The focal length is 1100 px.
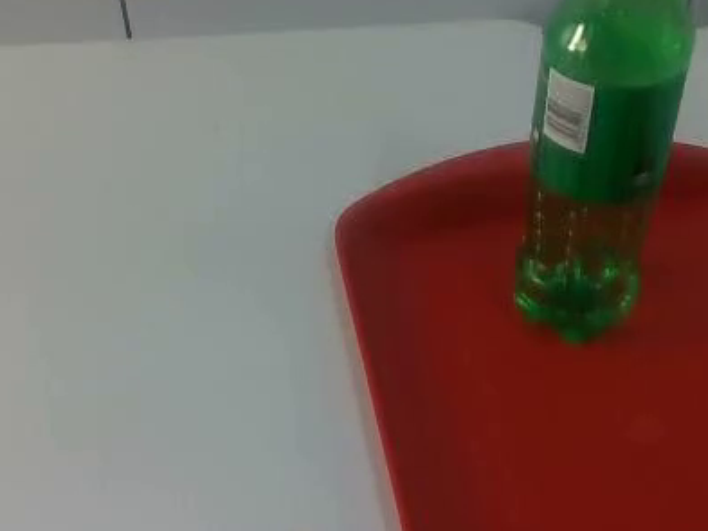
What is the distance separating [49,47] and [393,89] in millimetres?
239

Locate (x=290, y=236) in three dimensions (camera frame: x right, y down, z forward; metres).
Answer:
(-0.035, -0.016, 0.619)

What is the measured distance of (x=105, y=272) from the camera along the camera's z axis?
59.7cm

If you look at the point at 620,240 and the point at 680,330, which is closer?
the point at 620,240

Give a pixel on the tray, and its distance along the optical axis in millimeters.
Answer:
(665, 492), 490 millimeters

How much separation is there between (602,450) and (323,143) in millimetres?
273

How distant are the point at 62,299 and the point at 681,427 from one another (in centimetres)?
31.9

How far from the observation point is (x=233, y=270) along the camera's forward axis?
0.598 meters

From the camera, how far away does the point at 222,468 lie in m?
0.500

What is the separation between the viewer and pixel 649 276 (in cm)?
59.3

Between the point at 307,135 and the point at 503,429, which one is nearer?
the point at 503,429

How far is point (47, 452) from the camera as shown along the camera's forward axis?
1.666 ft

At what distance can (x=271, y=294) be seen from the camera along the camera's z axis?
58.5 centimetres

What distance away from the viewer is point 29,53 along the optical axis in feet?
2.490

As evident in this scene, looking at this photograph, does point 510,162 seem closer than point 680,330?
No

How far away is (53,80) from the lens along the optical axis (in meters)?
0.735

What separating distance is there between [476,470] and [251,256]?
0.184 metres

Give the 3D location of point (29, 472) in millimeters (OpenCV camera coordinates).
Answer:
(-147, 94, 499)
